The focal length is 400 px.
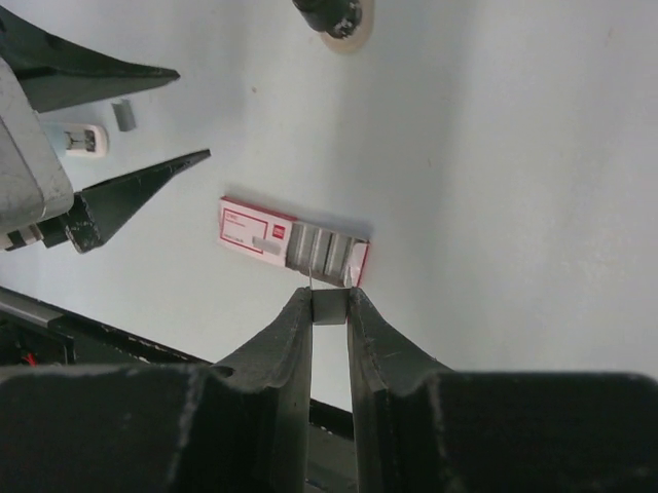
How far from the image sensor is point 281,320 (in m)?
0.106

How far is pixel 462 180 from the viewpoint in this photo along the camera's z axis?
10.24 inches

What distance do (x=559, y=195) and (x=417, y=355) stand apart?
204 millimetres

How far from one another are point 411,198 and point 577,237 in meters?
0.104

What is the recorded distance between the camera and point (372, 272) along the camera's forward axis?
29.8 cm

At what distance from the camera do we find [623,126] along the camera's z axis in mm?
221

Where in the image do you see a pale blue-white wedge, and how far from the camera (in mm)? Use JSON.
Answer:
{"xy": [77, 139], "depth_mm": 351}

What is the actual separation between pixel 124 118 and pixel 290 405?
368 millimetres

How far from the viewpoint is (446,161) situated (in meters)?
0.261

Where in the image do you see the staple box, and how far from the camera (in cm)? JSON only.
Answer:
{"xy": [293, 247], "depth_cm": 31.0}

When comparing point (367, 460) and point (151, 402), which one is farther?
point (367, 460)

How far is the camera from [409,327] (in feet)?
0.972

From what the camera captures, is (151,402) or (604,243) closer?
(151,402)

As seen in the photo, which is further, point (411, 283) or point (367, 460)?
point (411, 283)

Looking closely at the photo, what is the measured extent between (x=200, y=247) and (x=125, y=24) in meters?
0.198

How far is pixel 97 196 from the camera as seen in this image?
0.177 m

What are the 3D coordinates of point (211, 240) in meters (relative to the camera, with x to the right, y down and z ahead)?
(-0.106, -0.008, 0.349)

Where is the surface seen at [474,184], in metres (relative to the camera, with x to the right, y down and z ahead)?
(0.090, -0.042, 0.258)

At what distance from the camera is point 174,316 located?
386 millimetres
